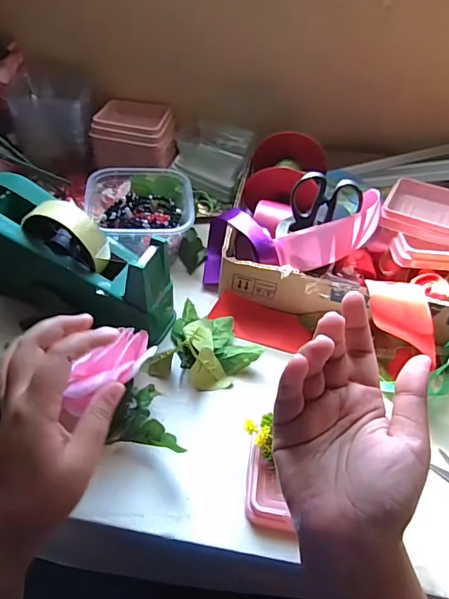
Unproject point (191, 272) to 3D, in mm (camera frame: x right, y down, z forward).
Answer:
(-40, -29, 514)

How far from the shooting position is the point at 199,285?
50.5cm

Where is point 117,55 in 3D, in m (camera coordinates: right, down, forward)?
(-0.134, -0.297, 0.571)

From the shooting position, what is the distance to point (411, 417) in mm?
247

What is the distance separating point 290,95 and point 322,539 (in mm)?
550

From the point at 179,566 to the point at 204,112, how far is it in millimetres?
545

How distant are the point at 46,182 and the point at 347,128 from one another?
405 millimetres

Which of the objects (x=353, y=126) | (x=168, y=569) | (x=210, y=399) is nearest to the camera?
(x=168, y=569)

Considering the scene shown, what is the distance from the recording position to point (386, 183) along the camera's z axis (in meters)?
0.583

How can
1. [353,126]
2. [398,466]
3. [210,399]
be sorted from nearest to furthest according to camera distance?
[398,466] → [210,399] → [353,126]

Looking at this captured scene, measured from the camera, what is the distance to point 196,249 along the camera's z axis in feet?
1.643

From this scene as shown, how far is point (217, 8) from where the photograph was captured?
1.798ft

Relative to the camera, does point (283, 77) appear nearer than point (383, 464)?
No

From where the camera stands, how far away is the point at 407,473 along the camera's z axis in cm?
22.5

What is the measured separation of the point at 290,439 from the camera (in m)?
0.247

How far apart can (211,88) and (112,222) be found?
0.238 metres

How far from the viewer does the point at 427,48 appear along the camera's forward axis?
0.555 m

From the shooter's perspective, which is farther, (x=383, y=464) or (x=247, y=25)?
(x=247, y=25)

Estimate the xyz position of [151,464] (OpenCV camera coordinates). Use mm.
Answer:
(-64, 146, 362)

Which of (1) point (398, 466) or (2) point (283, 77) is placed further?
(2) point (283, 77)

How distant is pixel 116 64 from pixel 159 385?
0.420m

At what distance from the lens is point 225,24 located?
559 millimetres

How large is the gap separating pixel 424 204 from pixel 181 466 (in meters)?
0.409
